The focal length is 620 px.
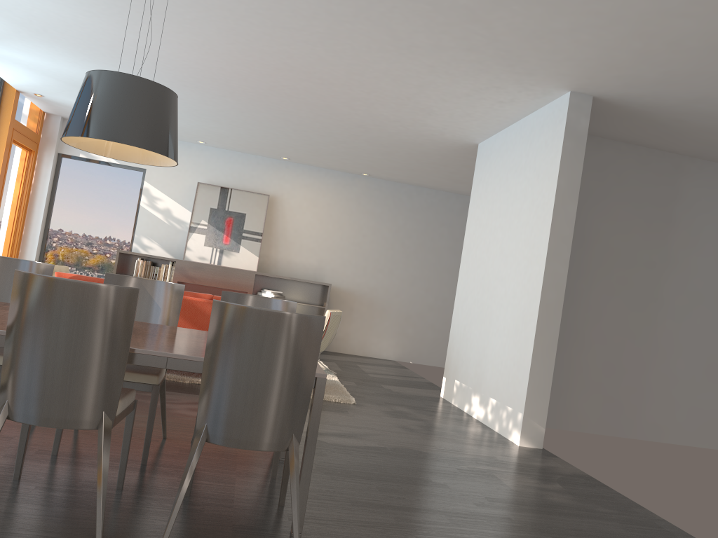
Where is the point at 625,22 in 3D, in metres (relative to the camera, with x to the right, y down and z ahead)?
(1.77, -1.61, 4.14)

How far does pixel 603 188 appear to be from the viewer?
6681 mm

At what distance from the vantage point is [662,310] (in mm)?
6775

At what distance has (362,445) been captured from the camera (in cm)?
451

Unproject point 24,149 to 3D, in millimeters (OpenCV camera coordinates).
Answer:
(-5181, -1766, 9622)

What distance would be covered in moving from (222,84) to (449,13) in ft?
10.9

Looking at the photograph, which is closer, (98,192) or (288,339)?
(288,339)

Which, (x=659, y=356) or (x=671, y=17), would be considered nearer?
(x=671, y=17)

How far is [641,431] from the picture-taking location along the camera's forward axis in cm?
670

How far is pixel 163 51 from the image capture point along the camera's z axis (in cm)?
617

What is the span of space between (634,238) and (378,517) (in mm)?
4897

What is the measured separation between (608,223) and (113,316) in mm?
5631

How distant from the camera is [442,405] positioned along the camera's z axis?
6.91 metres

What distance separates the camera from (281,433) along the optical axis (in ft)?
8.43

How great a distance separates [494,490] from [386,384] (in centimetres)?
403

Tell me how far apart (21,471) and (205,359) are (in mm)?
1105

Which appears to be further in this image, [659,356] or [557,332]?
[659,356]

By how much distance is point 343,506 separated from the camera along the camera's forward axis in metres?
3.16

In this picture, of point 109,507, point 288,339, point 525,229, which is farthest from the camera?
point 525,229

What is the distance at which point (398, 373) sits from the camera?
30.5 ft

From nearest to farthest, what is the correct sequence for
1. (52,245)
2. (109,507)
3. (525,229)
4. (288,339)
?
1. (288,339)
2. (109,507)
3. (525,229)
4. (52,245)

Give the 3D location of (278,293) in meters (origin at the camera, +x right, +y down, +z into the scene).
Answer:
(-1.32, 0.49, 10.21)

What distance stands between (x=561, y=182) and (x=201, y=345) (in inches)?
146
